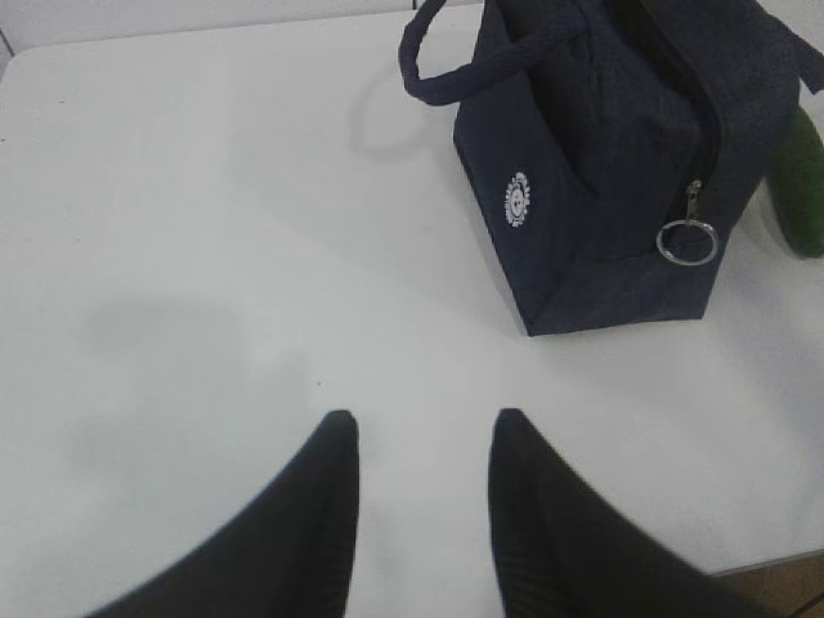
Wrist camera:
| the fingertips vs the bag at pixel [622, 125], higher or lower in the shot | lower |
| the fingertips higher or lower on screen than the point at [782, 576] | higher |
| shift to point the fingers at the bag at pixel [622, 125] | 9.1 cm to the right / 3.8 cm up |
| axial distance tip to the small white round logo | 28.2 cm |
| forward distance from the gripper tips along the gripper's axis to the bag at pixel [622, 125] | 19.3 cm |
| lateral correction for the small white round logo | 6.1 cm to the right |
